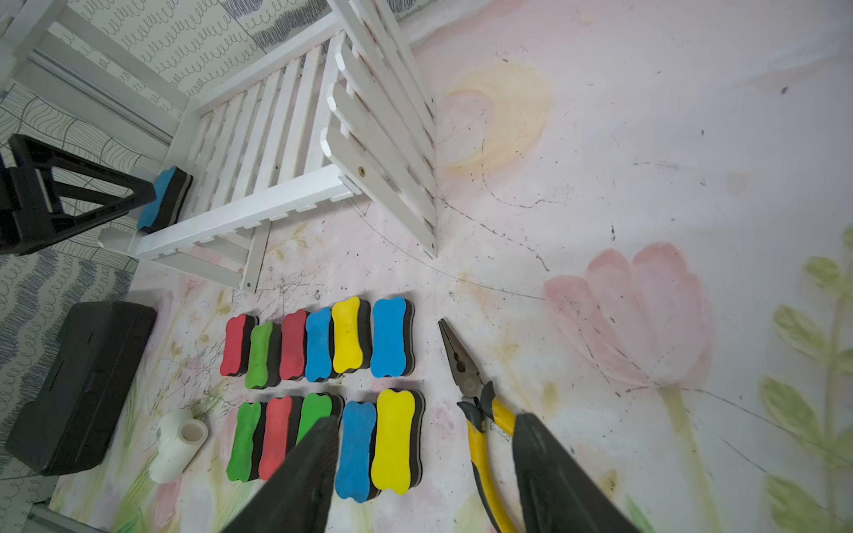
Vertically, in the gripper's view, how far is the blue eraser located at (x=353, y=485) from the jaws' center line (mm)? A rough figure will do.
185mm down
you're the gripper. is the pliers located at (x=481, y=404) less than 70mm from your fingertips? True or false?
false
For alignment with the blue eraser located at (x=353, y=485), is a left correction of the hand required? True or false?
true
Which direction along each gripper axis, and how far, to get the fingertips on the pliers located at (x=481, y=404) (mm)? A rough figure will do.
46mm right, 113mm down, 103mm forward
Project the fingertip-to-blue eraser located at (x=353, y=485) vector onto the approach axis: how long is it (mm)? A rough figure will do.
84mm
